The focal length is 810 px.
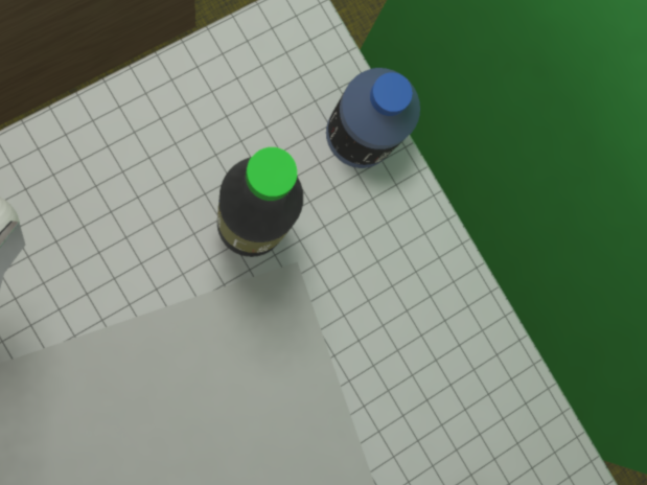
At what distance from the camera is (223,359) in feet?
2.269

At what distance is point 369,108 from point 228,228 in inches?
5.63

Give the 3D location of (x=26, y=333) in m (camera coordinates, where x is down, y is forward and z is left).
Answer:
(0.076, 0.674, 0.245)

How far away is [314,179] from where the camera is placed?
2.372 ft

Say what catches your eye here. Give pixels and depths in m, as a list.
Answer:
- bottle [259,202]: 0.511 m

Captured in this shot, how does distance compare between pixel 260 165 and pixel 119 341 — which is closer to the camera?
pixel 260 165

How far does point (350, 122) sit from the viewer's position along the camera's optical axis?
637 mm

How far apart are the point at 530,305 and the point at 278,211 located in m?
0.673

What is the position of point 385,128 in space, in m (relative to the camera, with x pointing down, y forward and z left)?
(-0.089, 0.628, -0.048)

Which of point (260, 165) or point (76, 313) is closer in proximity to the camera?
point (260, 165)

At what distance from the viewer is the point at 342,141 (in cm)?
67.9

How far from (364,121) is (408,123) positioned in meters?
0.036

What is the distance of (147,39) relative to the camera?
4.586ft

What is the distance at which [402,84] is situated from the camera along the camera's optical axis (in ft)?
1.993

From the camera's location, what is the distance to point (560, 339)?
1088 millimetres

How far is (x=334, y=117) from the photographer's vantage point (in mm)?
676

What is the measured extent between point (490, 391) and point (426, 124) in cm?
49.2
